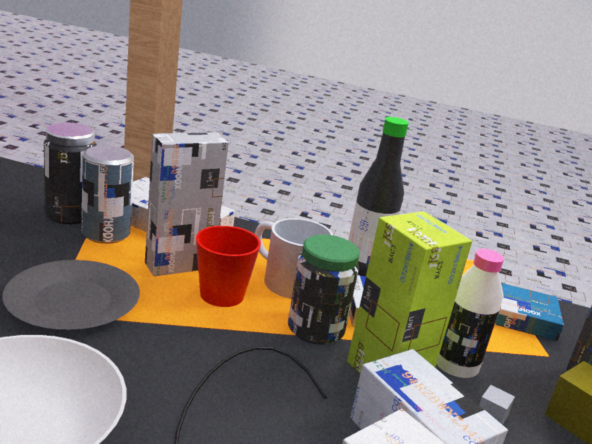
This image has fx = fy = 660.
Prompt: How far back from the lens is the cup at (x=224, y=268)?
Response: 77.0cm

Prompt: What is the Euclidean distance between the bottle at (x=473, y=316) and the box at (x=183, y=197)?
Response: 37.2cm

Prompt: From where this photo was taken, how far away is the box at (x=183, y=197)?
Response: 81.2cm

